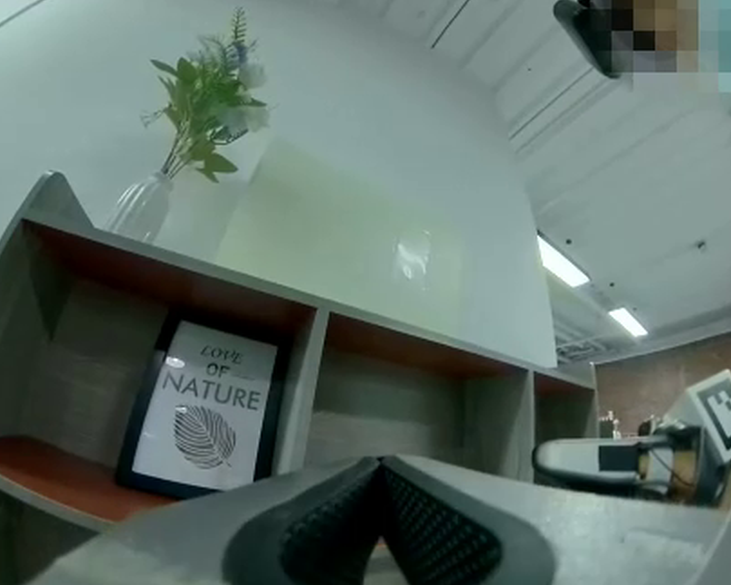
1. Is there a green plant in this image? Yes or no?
yes
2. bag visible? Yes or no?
no
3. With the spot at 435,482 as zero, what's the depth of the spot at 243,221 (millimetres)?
~309 mm
